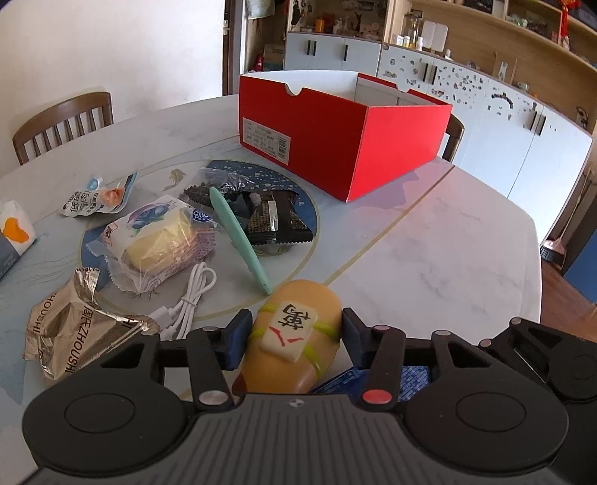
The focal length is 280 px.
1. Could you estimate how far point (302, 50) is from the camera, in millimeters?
It's about 2087 mm away.
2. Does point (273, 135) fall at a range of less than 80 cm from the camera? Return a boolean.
True
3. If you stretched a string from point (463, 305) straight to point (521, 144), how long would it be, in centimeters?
Close to 187.5 cm.
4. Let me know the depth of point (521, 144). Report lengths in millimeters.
It's 1298 mm away.
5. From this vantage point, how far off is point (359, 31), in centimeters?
It's about 181.9 cm away.
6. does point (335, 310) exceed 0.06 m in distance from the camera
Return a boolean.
True
